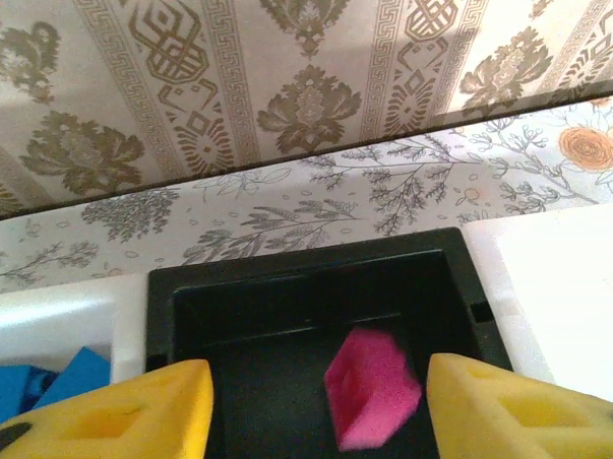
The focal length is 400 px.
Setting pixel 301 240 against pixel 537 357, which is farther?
pixel 301 240

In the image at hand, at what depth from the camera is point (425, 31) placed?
0.226m

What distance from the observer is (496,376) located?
0.077 meters

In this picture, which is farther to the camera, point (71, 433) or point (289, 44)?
point (289, 44)

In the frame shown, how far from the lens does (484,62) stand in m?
0.258

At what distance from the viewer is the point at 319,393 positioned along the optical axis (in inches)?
7.65

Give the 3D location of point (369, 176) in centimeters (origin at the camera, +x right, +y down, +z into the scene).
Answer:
(4.2, -3.5, 26.2)

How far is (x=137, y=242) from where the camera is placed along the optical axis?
24.0cm

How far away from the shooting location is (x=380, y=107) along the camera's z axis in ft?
0.885

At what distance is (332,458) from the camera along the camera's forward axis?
0.180 m

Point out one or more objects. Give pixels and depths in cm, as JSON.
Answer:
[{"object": "small magenta plastic brick", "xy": [370, 386], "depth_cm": 15.9}, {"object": "black rectangular plastic bin", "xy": [299, 260], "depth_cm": 14.7}]

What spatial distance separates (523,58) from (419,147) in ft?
0.298

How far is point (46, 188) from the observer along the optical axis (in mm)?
256

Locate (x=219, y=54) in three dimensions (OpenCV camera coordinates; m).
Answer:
(-0.046, -0.091, 0.207)

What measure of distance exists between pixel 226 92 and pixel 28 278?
15.7 cm

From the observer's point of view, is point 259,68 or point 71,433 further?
point 259,68

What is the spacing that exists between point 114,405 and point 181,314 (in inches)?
2.84

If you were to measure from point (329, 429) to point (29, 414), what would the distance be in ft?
0.479
